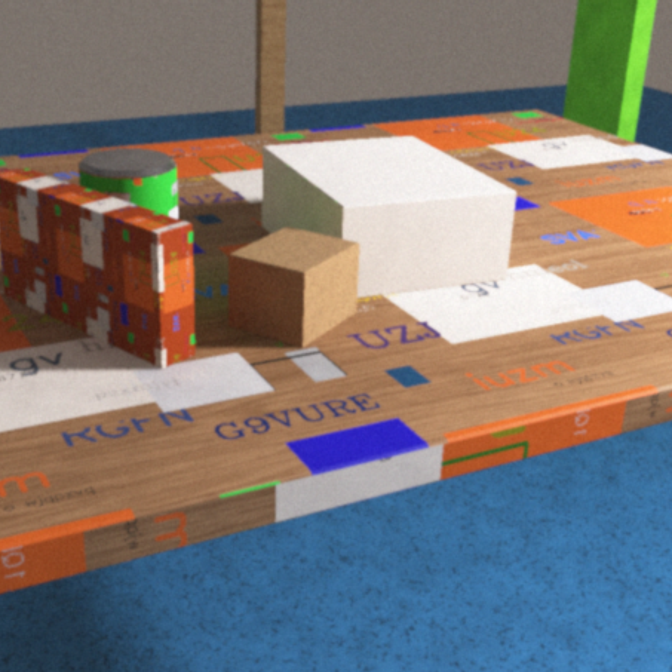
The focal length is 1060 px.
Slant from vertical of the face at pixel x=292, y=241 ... 90°
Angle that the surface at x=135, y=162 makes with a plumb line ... 90°
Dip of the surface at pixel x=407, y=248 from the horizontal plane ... 90°
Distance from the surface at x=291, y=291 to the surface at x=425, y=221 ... 6 inches
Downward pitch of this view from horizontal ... 24°
